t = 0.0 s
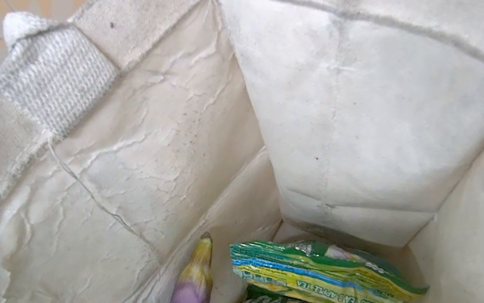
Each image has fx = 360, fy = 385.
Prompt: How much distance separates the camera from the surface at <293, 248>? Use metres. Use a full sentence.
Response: The distance from the camera to the surface at <293, 248> is 0.258 m.

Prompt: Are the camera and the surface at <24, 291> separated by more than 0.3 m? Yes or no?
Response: no

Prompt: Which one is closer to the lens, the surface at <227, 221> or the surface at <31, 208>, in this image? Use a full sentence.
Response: Of the surface at <227, 221> and the surface at <31, 208>, the camera is closer to the surface at <31, 208>.

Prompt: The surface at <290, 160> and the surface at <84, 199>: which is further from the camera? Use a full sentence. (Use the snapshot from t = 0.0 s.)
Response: Of the surface at <290, 160> and the surface at <84, 199>, the more distant from the viewpoint is the surface at <290, 160>.

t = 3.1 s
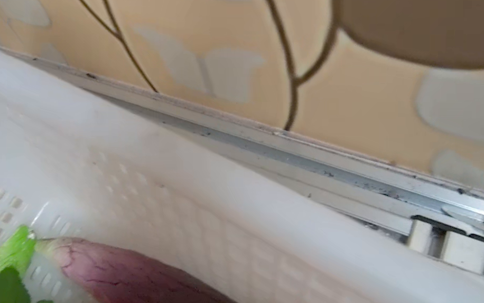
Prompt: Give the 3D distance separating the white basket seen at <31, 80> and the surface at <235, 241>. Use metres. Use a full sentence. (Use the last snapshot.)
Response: The white basket seen at <31, 80> and the surface at <235, 241> are 0.099 m apart.

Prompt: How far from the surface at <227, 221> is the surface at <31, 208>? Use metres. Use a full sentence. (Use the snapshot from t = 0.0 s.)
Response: distance from the surface at <31, 208> to the surface at <227, 221> is roughly 0.153 m

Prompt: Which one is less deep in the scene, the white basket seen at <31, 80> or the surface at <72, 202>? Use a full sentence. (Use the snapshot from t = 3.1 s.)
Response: Of the white basket seen at <31, 80> and the surface at <72, 202>, the one in front from the camera's view is the white basket seen at <31, 80>.

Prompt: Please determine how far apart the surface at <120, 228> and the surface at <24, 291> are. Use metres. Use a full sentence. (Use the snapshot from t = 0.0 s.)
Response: Measured in 3D, the distance from the surface at <120, 228> to the surface at <24, 291> is 0.059 m.

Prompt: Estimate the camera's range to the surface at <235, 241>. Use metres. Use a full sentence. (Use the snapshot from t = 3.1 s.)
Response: The surface at <235, 241> appears at a camera distance of 0.117 m.

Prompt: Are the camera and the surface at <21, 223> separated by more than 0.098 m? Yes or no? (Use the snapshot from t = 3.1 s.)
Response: yes

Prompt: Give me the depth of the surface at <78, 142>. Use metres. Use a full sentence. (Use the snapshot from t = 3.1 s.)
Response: Looking through the camera, the surface at <78, 142> is about 0.136 m away.

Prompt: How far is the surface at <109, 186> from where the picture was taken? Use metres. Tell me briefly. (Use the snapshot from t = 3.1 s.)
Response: The depth of the surface at <109, 186> is 0.157 m.

